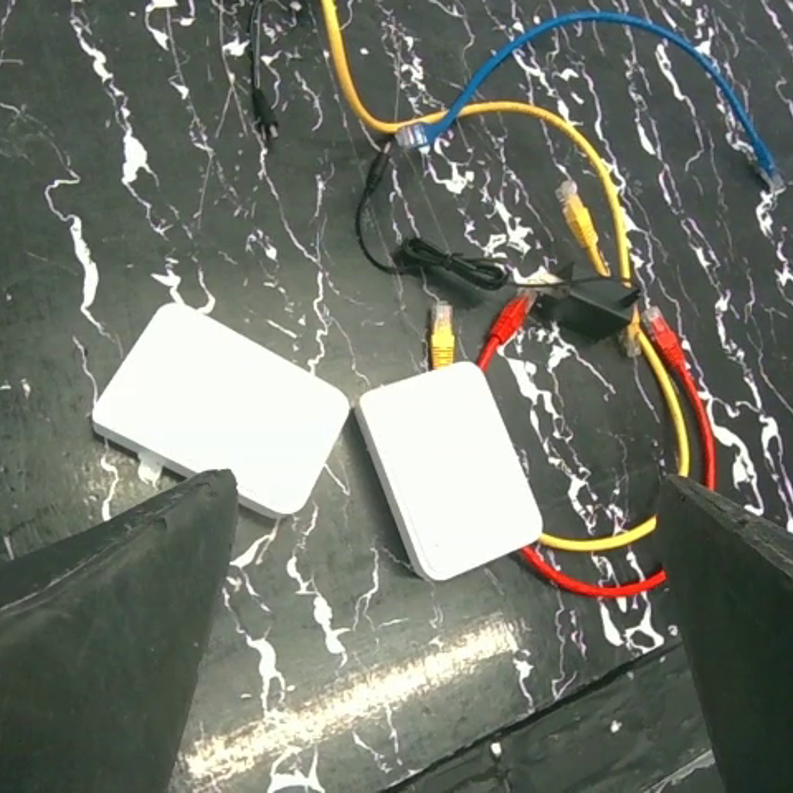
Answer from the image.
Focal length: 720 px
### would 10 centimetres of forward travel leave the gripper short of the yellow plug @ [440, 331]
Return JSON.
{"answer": true}

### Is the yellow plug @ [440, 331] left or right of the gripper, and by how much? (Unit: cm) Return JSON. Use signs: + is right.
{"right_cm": -0.6}

